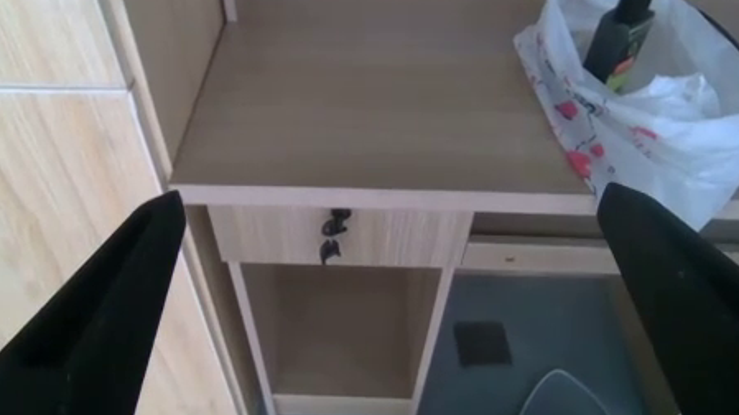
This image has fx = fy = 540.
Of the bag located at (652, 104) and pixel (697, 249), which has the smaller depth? pixel (697, 249)
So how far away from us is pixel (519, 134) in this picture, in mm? 594
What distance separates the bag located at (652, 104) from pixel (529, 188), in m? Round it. 0.13
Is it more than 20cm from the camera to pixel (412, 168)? yes
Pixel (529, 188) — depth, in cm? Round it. 54
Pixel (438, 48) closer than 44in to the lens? yes
